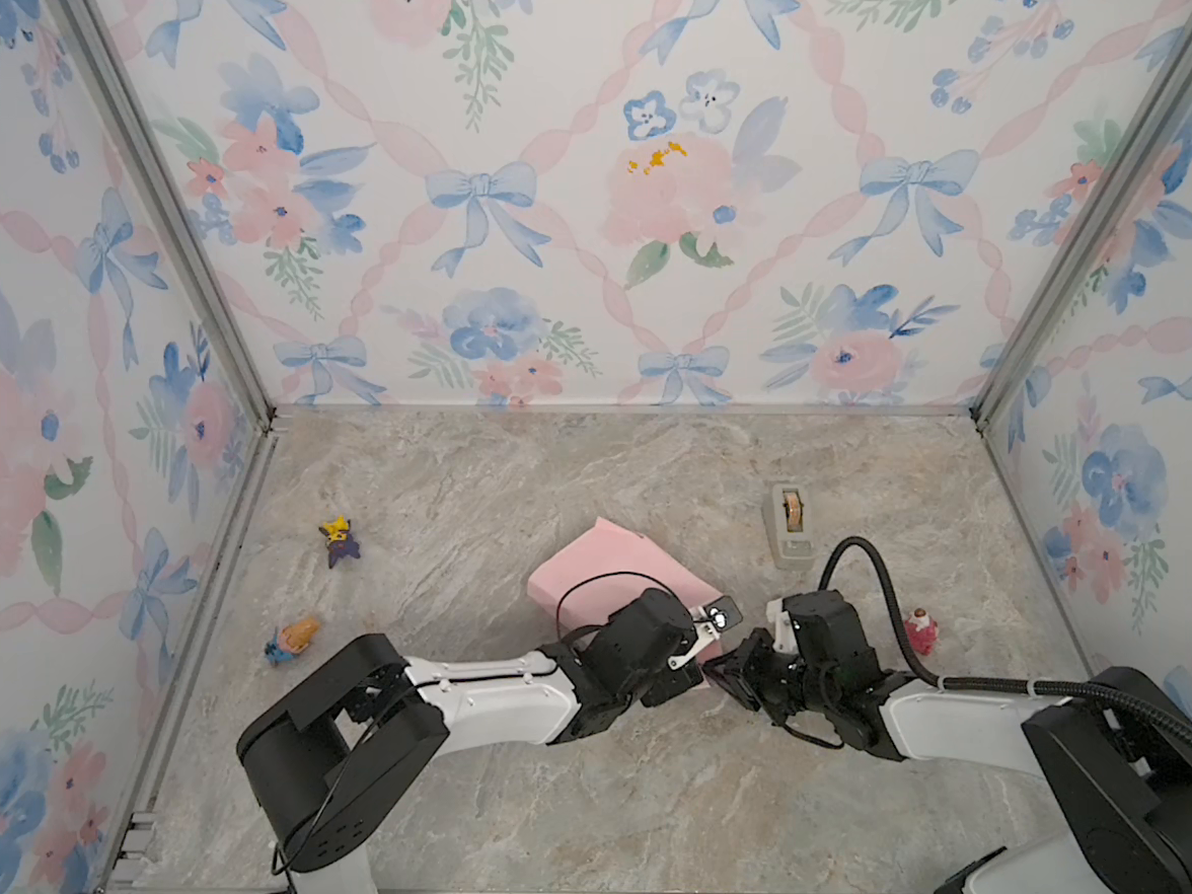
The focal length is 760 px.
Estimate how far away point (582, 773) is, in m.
0.873
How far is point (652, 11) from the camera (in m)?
0.847
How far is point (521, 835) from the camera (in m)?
0.828
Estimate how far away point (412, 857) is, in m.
0.813
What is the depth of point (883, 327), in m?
1.173
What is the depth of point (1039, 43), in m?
0.864
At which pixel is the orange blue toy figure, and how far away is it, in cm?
(292, 640), 94.5 cm
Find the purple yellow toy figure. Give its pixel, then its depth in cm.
(340, 542), 104.4 cm
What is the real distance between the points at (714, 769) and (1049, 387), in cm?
77.0
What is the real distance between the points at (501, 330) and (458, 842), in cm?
71.9
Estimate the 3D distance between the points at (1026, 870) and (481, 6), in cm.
97.5
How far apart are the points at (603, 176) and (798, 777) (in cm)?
78.2
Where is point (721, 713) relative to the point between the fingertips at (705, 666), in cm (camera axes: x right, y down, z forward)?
1.7, 5.4, -1.1
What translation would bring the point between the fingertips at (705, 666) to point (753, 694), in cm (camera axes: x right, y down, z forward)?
3.7, 1.0, -9.3
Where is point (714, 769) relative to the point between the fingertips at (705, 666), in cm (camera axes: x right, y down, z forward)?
0.0, 10.6, -5.7
